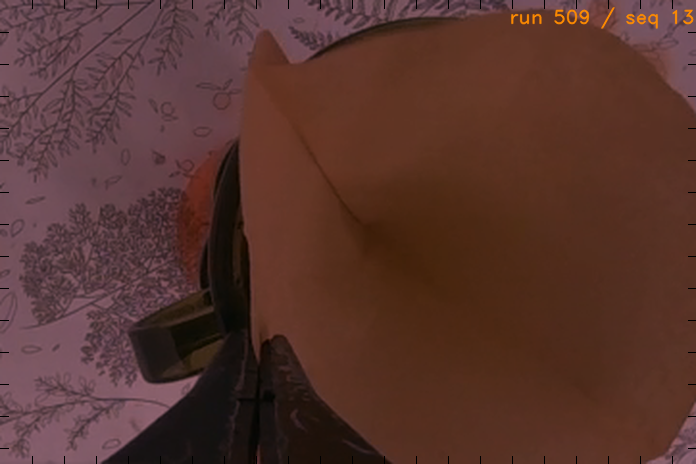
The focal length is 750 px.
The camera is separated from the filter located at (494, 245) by 19.0 centimeters.
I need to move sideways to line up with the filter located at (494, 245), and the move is 6.0 centimeters right.
